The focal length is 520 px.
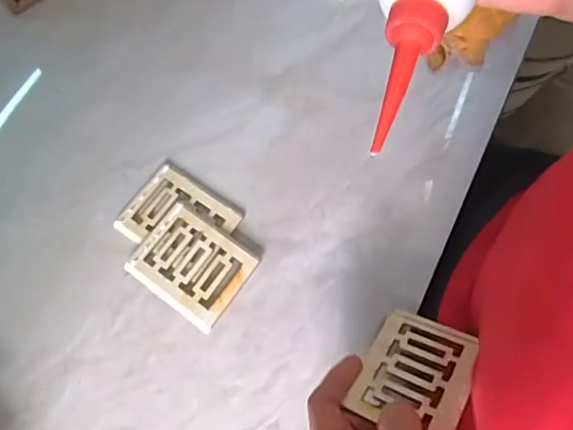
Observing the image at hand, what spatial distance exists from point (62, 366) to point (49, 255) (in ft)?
0.278

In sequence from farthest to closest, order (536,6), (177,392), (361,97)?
(361,97), (177,392), (536,6)

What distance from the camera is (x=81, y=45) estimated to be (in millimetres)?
464

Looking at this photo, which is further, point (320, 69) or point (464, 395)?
point (320, 69)

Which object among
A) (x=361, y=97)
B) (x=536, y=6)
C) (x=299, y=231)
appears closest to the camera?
(x=536, y=6)

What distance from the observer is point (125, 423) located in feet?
1.198

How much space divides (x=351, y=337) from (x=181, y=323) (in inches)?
4.87

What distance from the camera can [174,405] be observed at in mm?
370

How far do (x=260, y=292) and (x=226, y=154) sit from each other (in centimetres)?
11.7

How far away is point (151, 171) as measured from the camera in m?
0.425

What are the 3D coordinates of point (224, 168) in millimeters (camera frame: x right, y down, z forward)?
(-52, -39, 425)

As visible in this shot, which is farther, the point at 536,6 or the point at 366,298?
the point at 366,298

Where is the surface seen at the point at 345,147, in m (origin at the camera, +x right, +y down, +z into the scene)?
(0.049, -0.058, 0.435)

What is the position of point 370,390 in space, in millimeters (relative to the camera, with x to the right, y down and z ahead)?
(52, 109, 341)

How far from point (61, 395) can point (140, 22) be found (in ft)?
1.074

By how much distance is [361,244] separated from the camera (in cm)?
40.9

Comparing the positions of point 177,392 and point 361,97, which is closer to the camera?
point 177,392

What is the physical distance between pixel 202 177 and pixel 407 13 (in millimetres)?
229

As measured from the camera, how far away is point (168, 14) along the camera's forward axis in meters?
0.482

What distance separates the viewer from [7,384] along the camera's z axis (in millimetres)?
370

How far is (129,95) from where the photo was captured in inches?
17.79

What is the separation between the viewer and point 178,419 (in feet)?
1.205

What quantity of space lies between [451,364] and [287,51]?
0.964 ft
